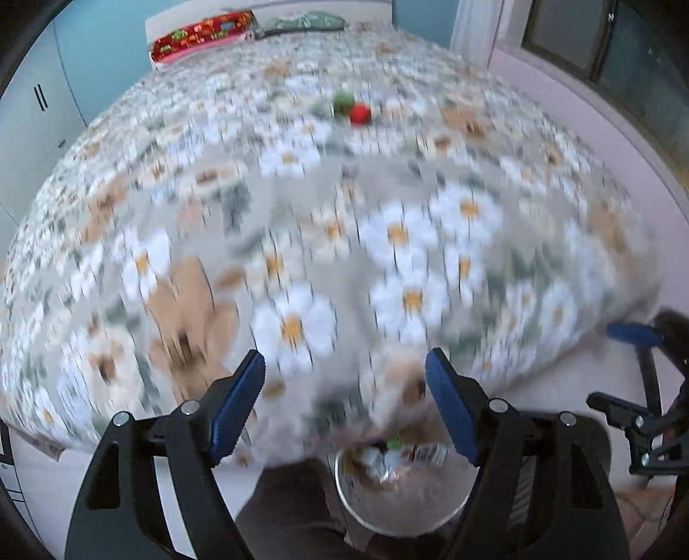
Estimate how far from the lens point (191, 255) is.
approximately 0.218 meters
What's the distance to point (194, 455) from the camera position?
approximately 0.051 meters
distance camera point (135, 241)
approximately 0.232 meters
